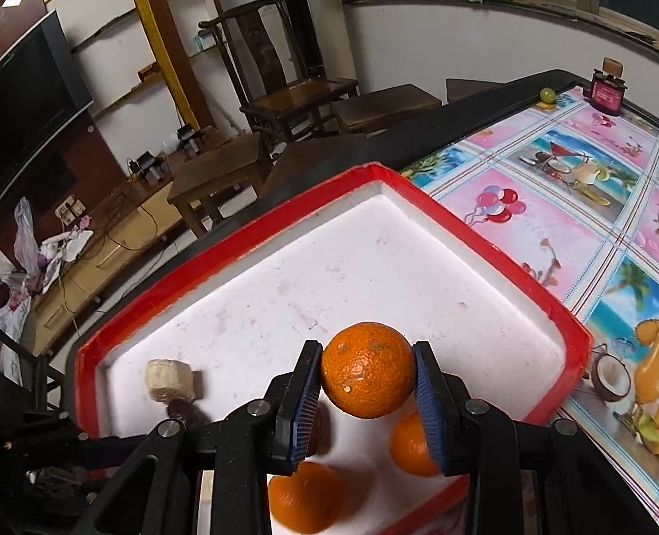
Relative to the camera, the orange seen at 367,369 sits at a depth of 9.9 centimeters.
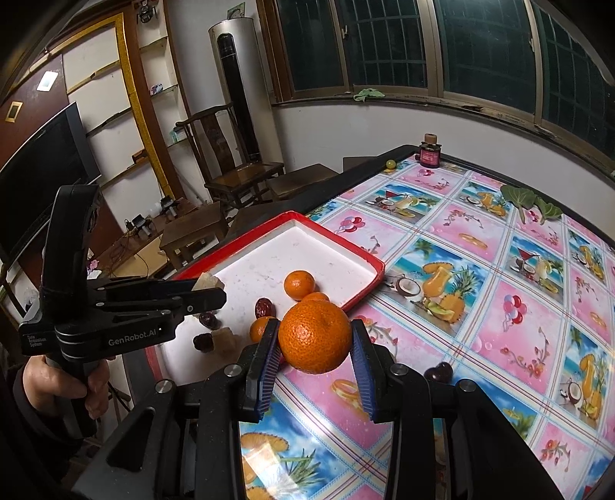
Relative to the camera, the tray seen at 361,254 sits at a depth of 30.6 centimeters.
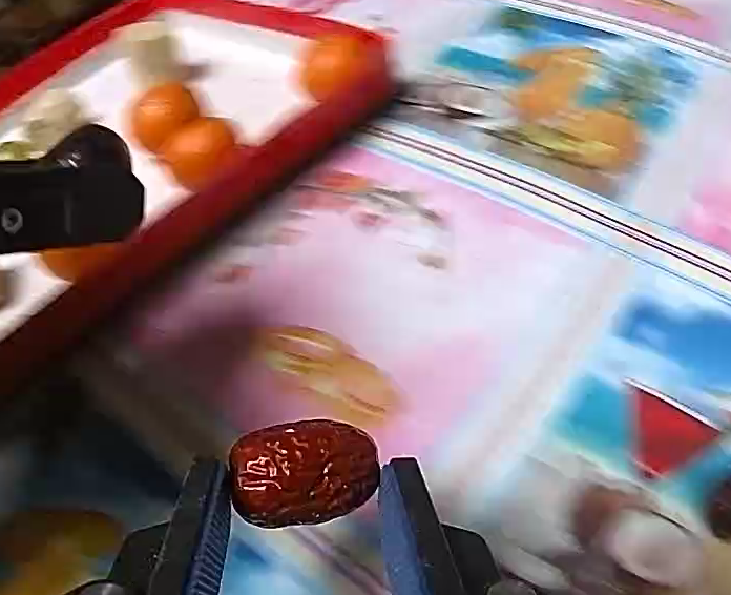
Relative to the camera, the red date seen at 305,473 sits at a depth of 11.7 centimeters.
